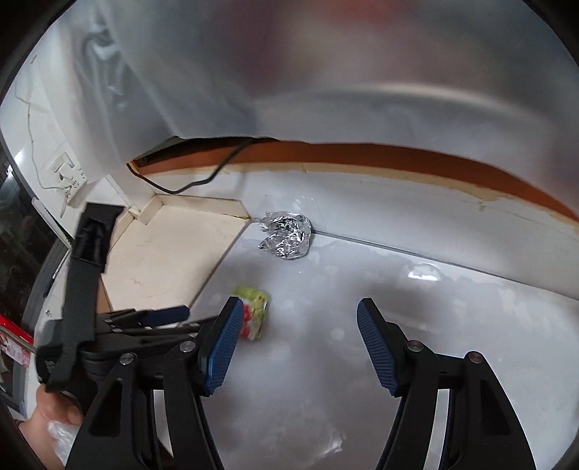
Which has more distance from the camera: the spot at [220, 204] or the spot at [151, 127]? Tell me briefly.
Farther: the spot at [220, 204]
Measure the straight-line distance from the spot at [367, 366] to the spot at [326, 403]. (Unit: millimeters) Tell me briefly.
61 mm
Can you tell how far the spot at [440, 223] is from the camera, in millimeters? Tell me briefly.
Estimated at 201 mm.
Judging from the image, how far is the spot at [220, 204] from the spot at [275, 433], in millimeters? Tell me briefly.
It comes to 386 mm.
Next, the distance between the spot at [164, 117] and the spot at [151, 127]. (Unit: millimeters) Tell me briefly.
Roughly 35 mm in a straight line.
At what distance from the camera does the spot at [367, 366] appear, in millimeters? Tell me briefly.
Somewhere near 213 mm.
